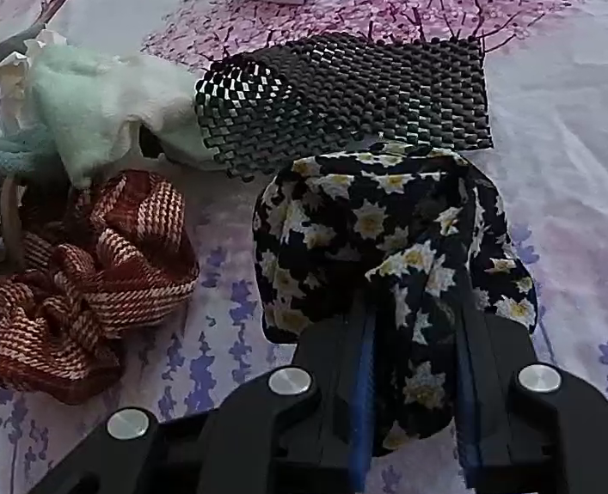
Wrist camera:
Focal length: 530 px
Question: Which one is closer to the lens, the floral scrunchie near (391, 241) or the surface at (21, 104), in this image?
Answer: The floral scrunchie near (391, 241)

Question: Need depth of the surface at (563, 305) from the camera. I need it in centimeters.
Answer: 13.9 cm

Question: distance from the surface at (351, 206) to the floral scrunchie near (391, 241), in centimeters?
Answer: 1.1 cm

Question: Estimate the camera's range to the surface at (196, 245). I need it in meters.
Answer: 0.191 m

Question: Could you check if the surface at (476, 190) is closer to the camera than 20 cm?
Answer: Yes

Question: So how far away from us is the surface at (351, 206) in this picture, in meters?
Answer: 0.109 m

